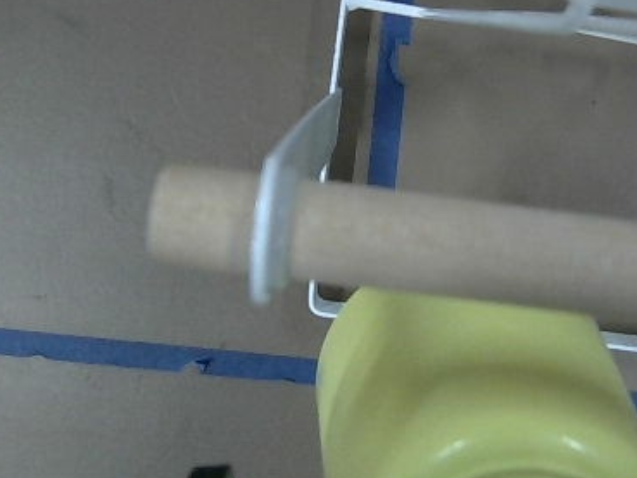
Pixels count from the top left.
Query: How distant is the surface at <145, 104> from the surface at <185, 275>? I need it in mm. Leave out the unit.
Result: 61
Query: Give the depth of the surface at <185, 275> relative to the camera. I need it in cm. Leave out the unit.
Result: 28.8
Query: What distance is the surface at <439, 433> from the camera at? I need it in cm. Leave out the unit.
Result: 12.8
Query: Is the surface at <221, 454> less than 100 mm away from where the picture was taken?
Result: No
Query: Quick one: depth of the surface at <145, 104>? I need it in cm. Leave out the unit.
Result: 27.6
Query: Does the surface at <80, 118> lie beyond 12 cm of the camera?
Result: Yes
